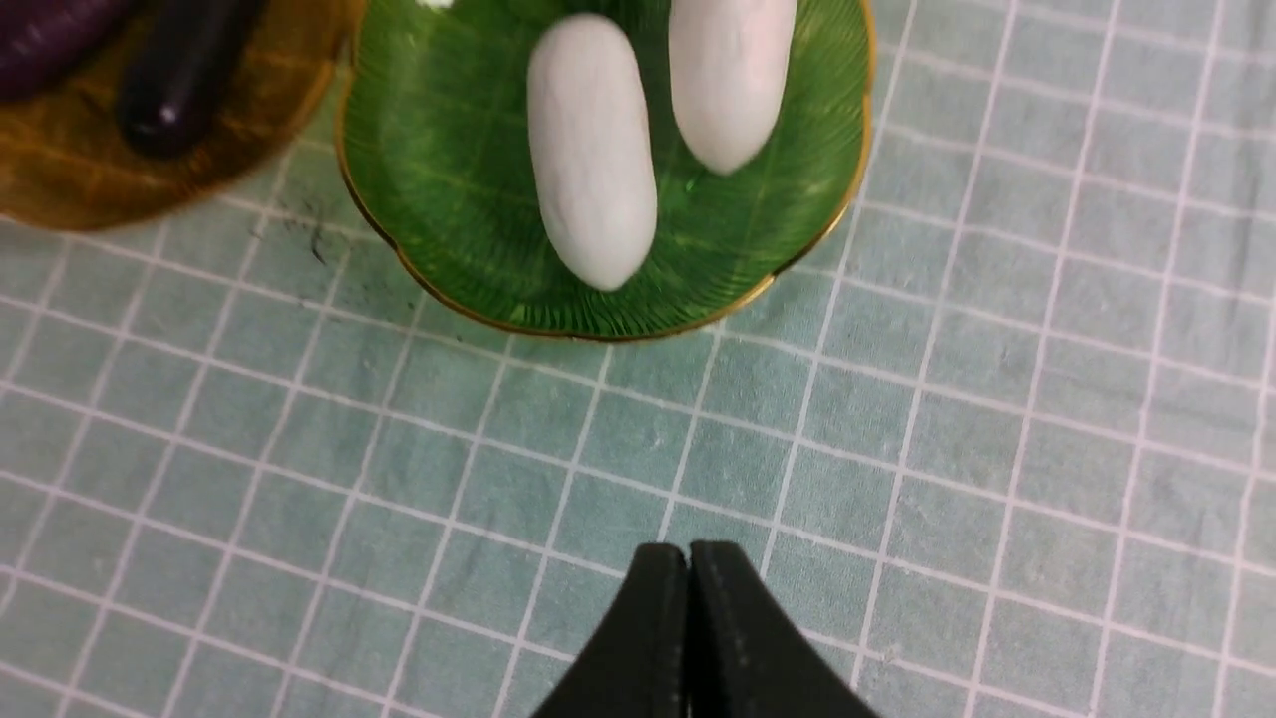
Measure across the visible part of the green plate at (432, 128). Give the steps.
Physical size ≈ 23.8 cm
Opposite edges: (343, 170), (862, 170)
Size in the image = 862 - 343 = 519 px
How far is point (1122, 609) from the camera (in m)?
0.387
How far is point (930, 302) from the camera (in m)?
0.427
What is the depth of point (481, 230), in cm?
44.8
